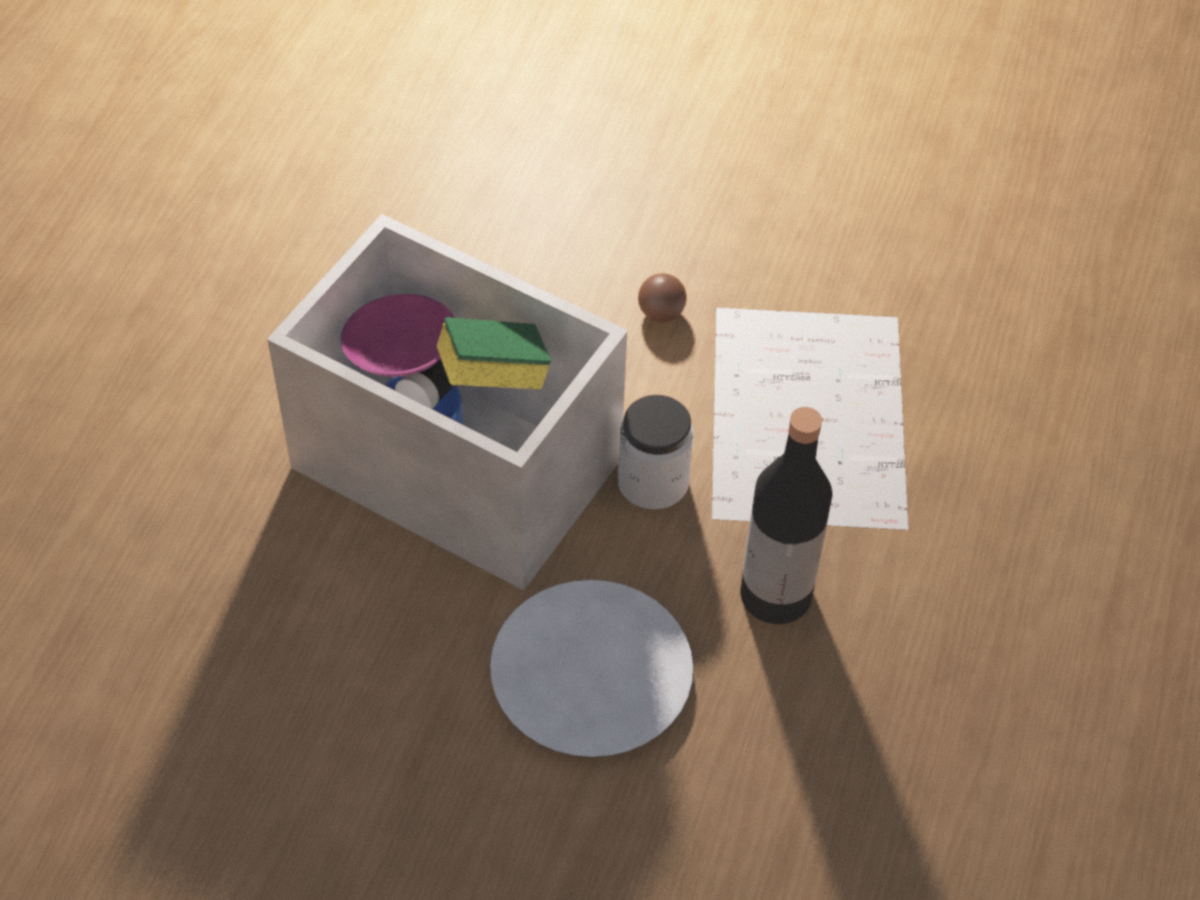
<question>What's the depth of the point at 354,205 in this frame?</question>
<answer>7.7 ft</answer>
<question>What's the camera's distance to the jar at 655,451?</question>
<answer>6.6 ft</answer>
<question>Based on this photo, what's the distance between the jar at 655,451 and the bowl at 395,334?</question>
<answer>1.0 ft</answer>
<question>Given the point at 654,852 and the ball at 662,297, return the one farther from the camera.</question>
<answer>the ball at 662,297</answer>
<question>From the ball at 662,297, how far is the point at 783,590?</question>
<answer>1.4 ft</answer>
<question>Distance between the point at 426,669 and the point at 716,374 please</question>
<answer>1.6 ft</answer>
